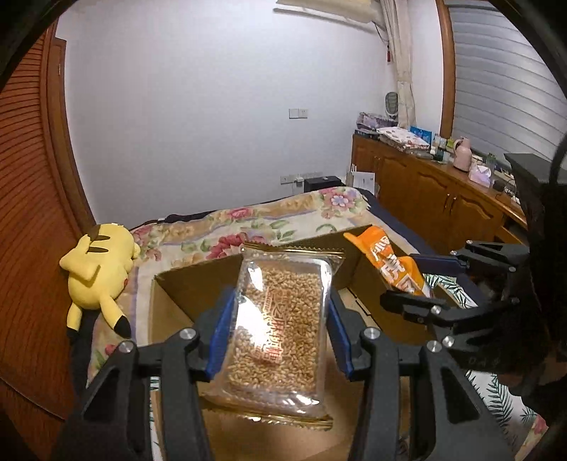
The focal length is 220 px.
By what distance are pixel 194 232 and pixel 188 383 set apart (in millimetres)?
1036

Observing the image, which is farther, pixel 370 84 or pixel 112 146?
pixel 370 84

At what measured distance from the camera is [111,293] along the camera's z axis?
55.2 cm

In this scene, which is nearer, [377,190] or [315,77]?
[315,77]

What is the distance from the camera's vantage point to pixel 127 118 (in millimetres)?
1191

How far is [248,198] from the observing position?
1.997m

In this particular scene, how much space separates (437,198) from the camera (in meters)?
1.211

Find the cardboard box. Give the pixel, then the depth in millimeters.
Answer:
(198,280), 247 millimeters

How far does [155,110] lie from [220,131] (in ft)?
1.910

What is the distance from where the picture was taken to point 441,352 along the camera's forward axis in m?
0.058

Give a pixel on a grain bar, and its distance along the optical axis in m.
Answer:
[284, 333], 0.095 m

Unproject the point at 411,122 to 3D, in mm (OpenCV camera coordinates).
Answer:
(1166, -1008, 1507)

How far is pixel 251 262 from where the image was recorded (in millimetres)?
126

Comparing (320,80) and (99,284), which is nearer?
(99,284)

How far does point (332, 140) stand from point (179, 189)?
4.886 feet

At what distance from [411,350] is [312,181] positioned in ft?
6.680

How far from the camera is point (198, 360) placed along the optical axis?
0.066m

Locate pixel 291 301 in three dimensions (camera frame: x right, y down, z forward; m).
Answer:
(0.005, 0.034, 0.107)

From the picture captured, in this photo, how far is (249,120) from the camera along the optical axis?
5.212 feet
